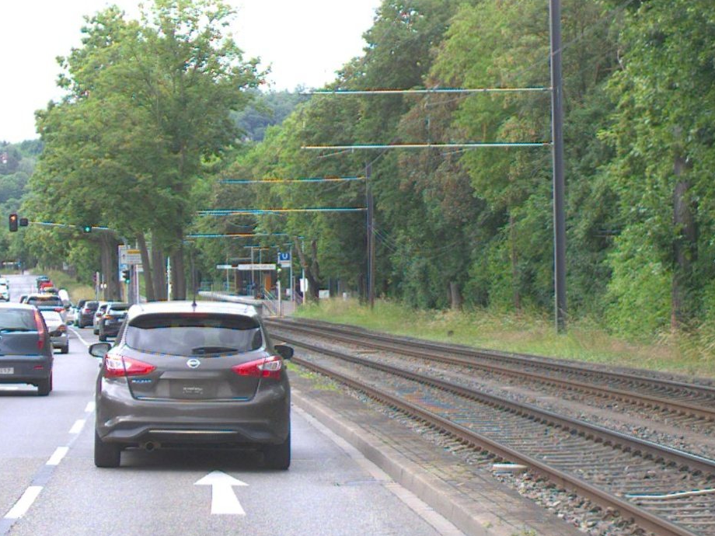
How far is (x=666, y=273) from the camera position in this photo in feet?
214

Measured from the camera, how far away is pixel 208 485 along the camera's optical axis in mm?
21452

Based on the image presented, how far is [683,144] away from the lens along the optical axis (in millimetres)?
57837

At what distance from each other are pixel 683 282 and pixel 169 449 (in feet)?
129

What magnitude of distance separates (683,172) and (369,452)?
1356 inches

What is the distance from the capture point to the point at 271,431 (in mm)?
22904

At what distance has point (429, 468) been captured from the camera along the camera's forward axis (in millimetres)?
22416

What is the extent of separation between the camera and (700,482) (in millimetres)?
24019

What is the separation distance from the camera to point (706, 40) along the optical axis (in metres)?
49.2

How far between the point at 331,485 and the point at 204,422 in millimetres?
1401

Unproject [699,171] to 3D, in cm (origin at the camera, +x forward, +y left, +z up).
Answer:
(5770, -733, 207)

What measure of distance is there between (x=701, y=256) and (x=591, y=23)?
77.2 feet

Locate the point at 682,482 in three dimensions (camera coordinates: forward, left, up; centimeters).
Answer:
(2431, -295, -193)

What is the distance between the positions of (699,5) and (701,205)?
8.66 meters

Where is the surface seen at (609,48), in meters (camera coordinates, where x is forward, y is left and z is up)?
(80.26, -7.54, 6.51)

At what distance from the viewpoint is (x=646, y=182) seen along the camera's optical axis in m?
70.5

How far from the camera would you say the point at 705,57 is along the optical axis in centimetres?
4958
